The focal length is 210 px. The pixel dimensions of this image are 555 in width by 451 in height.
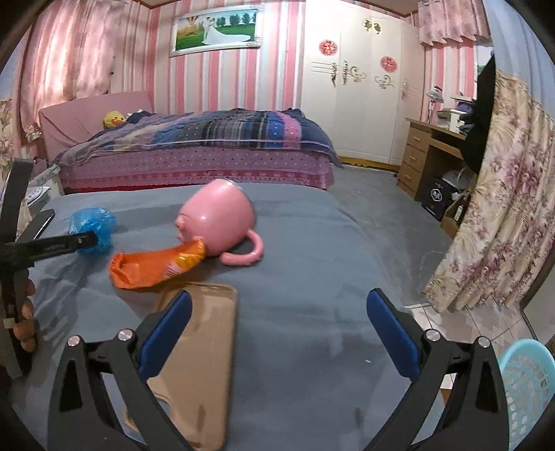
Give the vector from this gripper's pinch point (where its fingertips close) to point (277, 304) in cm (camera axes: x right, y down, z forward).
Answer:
(-0.2, 3.2, 5.4)

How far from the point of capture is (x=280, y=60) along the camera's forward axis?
221.2cm

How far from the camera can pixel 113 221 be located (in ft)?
0.741

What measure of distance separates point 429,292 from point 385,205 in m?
1.001

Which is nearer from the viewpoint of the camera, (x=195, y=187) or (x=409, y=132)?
(x=195, y=187)

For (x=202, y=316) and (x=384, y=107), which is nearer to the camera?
(x=202, y=316)

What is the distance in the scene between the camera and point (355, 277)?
21.2cm

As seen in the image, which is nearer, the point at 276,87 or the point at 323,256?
the point at 323,256

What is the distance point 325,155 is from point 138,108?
2.743 metres

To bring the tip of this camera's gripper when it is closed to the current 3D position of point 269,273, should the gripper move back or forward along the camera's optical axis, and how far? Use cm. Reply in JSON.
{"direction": "forward", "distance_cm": 8.7}

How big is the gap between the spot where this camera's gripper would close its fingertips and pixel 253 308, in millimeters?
64

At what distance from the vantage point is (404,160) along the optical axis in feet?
5.992

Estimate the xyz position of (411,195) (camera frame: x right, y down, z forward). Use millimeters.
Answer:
(1270, -308, 1740)

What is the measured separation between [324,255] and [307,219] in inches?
2.96

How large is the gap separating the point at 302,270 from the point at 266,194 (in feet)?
0.550

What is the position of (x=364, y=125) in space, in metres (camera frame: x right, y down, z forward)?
(1.008, -1.194, 2.146)

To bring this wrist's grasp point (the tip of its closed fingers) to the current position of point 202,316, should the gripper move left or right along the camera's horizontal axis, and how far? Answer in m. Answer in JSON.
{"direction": "left", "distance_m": 0.066}

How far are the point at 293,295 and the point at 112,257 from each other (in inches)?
8.62

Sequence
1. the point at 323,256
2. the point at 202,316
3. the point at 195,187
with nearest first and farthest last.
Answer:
the point at 202,316
the point at 323,256
the point at 195,187

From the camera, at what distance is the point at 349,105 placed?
2.030 metres

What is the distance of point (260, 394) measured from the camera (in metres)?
0.116

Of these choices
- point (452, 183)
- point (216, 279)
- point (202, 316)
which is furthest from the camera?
point (452, 183)

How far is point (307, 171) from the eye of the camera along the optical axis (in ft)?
3.493

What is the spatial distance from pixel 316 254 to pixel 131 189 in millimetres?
1324

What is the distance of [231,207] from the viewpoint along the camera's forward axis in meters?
0.217

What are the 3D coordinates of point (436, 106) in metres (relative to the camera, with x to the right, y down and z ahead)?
(1.726, -1.325, 1.562)

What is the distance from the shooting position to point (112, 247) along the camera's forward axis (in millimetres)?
226
